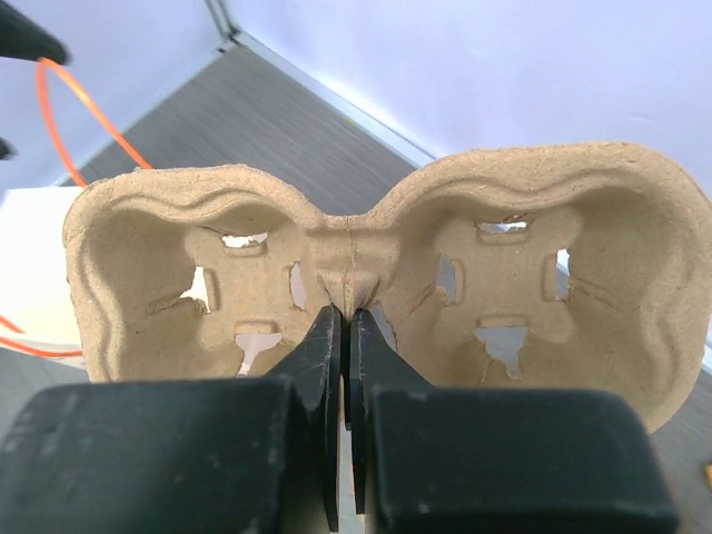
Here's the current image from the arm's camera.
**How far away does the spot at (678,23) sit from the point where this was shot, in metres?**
Roughly 0.297 m.

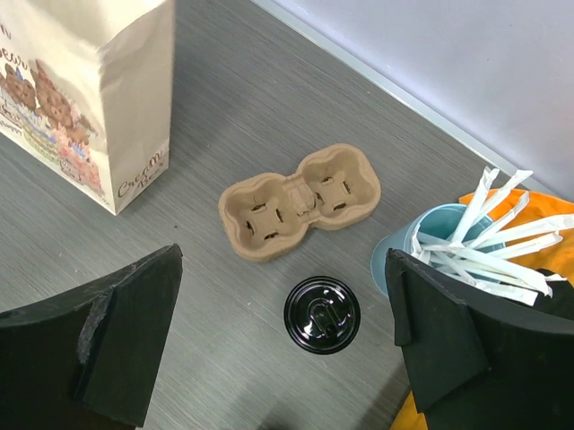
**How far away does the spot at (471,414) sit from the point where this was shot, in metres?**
Roughly 0.082 m.

